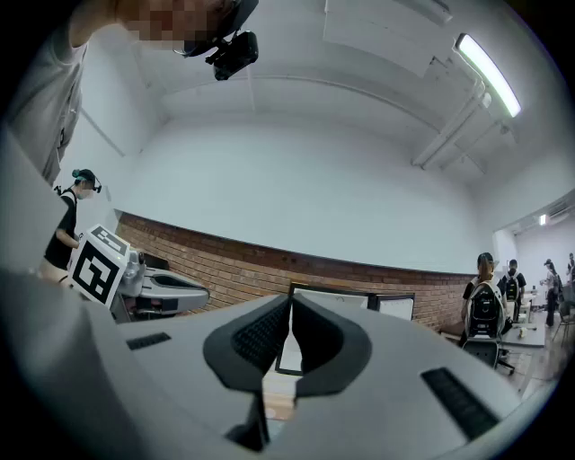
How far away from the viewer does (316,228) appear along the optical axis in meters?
1.013

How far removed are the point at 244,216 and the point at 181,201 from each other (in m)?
0.675

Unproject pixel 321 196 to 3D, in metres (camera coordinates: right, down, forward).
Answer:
(0.260, -0.273, 1.097)

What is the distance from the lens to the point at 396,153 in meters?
1.351

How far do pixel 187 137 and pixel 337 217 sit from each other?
2.048m

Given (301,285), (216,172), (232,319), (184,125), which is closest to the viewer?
(232,319)

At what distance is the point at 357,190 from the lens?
44.80 inches

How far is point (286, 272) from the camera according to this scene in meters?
1.034

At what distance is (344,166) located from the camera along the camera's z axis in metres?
1.210

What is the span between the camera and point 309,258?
1071 mm

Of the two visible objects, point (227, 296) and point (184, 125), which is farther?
point (184, 125)

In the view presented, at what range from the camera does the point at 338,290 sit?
613mm

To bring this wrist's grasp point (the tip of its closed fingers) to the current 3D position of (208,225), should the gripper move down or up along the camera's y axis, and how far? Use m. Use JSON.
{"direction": "up", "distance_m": 0.078}

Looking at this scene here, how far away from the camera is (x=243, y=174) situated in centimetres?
113.2

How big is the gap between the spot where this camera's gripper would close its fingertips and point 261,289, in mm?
999

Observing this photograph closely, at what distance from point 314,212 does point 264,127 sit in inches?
46.86

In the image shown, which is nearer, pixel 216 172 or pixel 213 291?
pixel 213 291

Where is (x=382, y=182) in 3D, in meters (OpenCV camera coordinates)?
(0.937, -0.470, 1.187)

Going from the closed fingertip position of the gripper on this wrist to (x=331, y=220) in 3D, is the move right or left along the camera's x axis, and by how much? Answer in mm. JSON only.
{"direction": "right", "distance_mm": 337}

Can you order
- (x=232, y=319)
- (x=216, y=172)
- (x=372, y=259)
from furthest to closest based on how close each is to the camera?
(x=216, y=172), (x=372, y=259), (x=232, y=319)

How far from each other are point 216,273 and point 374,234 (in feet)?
4.411

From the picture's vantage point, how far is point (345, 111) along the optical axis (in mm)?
1298

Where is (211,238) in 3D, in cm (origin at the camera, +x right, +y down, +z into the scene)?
(-68.6, 8.3, 109.1)

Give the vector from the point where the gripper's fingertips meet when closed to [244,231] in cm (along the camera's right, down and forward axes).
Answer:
(-33.1, -3.6, 87.9)

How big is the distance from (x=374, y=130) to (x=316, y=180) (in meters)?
1.278

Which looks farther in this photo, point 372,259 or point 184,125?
point 184,125

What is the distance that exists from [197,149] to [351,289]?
210.8cm
